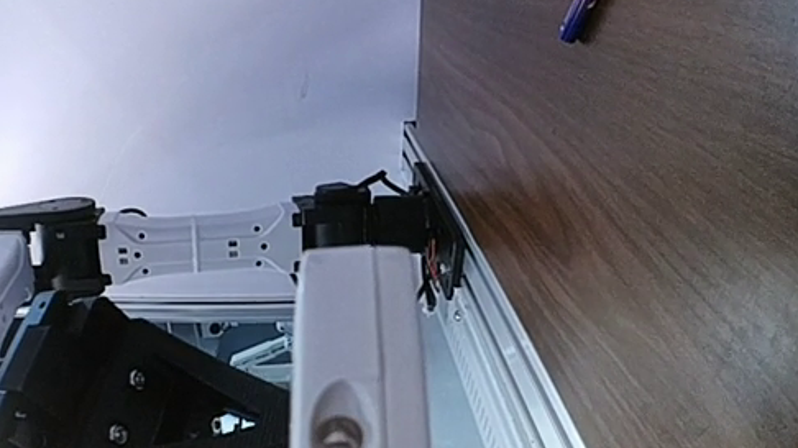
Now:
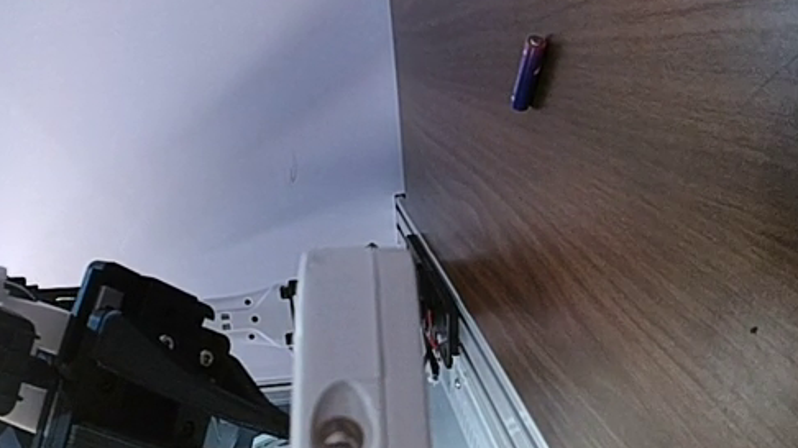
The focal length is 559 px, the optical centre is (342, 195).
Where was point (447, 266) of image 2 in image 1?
[458, 197]
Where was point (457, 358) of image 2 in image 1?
[458, 290]
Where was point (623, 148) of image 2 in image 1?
[681, 91]
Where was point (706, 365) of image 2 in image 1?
[746, 314]
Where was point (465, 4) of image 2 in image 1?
out of view
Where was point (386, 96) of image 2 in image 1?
[408, 20]
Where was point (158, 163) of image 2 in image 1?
[168, 67]
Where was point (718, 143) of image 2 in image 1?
[787, 97]
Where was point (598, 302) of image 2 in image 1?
[632, 243]
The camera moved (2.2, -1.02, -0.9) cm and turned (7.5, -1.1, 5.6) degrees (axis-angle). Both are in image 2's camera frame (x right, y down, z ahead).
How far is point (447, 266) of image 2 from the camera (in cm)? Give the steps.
In image 1: (458, 197)
Lens distortion: small
Without the rotation = (458, 197) rotated by (-7.5, 1.1, -5.6) degrees = (473, 259)
Parallax in x = 473 − 447 = 26 px
Pixels from centre = 473 − 342 = 131 px
Depth = (focal length × move right − pixels from centre × move ahead) ÷ parallax = (559 × 2.2 − 131 × (-0.9)) ÷ 26 = (1229.8 − (-117.9)) ÷ 26 = 1347.7 ÷ 26 = 51.8 cm
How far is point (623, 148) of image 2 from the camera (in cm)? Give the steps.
In image 1: (681, 91)
Lens distortion: too large to triangulate
Depth ≈ 19.1 cm
